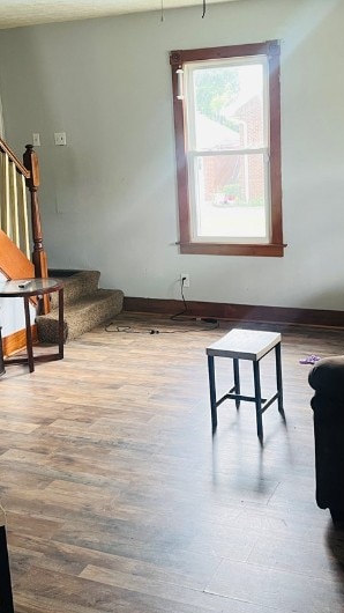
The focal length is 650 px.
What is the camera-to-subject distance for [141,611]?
228 centimetres

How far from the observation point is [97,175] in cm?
599

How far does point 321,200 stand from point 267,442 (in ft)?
8.02

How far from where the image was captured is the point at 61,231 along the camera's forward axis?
630cm

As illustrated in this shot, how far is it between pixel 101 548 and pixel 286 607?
0.78 metres

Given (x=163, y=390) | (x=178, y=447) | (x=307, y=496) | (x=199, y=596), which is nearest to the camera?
(x=199, y=596)

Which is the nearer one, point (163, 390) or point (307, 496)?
point (307, 496)

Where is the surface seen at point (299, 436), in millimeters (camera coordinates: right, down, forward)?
(670, 679, 3436)

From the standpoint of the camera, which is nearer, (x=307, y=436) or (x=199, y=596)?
(x=199, y=596)

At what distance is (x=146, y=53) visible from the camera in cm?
551

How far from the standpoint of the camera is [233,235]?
5.60m

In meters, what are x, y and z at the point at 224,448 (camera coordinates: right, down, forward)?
(0.27, 0.72, 3.37)

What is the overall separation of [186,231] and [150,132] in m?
0.94

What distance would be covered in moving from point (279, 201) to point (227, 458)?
8.72 ft

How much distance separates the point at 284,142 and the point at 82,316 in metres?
2.20

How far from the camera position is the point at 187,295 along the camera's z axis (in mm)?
5870

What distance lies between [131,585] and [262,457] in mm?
1054

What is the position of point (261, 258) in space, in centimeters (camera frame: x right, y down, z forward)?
(76, -41, 547)

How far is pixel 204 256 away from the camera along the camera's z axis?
18.7ft

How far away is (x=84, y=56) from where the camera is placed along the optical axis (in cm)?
575

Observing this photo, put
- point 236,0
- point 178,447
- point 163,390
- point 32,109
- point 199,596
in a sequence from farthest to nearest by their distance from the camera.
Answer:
point 32,109 → point 236,0 → point 163,390 → point 178,447 → point 199,596

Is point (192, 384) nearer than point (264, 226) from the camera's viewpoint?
Yes

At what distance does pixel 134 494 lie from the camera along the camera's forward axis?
118 inches
